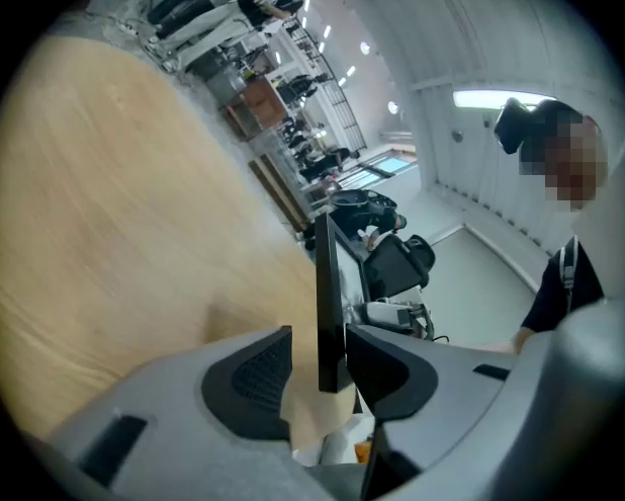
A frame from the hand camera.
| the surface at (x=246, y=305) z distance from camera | 21cm |
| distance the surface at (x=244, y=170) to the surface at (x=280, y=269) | 172cm |
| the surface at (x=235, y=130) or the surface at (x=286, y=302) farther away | the surface at (x=235, y=130) |
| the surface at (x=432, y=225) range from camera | 221cm |
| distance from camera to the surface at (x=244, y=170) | 157cm |
